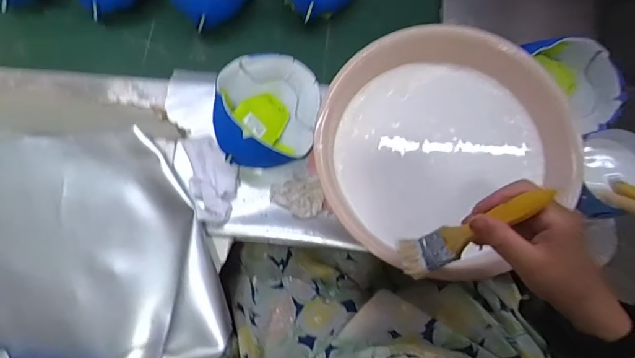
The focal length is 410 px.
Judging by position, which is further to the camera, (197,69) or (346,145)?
(197,69)

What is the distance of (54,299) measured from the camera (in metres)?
0.558

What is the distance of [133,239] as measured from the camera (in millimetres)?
584

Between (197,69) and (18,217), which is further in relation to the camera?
(197,69)

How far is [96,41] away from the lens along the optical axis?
71.8 centimetres

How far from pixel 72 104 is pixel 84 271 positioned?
0.265 metres

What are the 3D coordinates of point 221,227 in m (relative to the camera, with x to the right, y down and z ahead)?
(-0.135, 0.068, 0.584)

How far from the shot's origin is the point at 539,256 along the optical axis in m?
0.339

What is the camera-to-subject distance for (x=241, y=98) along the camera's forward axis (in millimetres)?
606

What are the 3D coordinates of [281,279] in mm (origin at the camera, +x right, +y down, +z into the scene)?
(-57, 161, 660)

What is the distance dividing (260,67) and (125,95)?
0.744 feet

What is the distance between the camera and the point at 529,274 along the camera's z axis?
356mm

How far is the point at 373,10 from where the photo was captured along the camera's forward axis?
0.786 metres

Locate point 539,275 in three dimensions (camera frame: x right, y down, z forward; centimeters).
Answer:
(18.8, 8.1, 35.0)

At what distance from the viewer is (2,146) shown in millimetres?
634

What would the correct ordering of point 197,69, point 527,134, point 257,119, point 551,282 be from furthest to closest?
point 197,69
point 257,119
point 527,134
point 551,282

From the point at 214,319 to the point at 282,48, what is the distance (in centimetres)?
46.1

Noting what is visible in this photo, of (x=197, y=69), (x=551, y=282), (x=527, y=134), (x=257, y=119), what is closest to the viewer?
(x=551, y=282)

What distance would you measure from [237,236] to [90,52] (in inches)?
17.12

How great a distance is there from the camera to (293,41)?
0.721m

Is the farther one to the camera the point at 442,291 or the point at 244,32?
the point at 244,32

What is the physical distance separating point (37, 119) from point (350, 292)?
0.563 meters

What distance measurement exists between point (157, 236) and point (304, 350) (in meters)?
0.256
